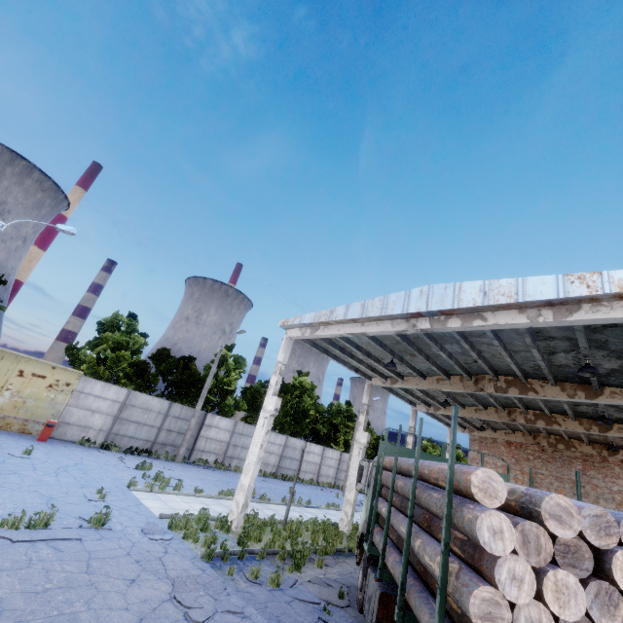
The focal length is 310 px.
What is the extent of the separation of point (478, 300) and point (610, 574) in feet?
22.7

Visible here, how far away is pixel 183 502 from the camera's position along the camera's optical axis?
12.9 meters

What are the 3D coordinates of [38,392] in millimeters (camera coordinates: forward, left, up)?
(17844, 15641, -4656)

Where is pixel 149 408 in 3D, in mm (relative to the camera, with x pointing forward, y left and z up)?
(21812, 11349, -6782)

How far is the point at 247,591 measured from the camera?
7.32m

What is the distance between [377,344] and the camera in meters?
13.4

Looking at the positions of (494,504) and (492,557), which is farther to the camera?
(494,504)

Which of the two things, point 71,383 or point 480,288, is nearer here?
point 480,288

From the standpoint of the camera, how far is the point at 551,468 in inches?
863

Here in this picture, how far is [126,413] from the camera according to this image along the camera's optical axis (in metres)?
20.8

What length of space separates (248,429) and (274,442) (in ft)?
10.7

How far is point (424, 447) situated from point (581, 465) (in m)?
40.4

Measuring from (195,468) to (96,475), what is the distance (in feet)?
30.6

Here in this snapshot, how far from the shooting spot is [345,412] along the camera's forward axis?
41562mm

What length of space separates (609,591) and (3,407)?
23.9 metres

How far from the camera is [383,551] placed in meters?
5.47

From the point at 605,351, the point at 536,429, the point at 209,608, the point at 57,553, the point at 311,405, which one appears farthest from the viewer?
the point at 311,405

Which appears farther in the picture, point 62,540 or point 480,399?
point 480,399

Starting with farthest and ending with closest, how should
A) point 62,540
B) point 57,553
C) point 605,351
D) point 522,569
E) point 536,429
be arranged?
point 536,429, point 605,351, point 62,540, point 57,553, point 522,569

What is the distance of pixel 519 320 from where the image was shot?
26.6 feet

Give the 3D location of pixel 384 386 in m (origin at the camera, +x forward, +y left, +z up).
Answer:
(19.48, -4.54, -4.72)

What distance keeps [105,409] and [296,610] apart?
18.3 m

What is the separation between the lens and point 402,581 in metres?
4.14
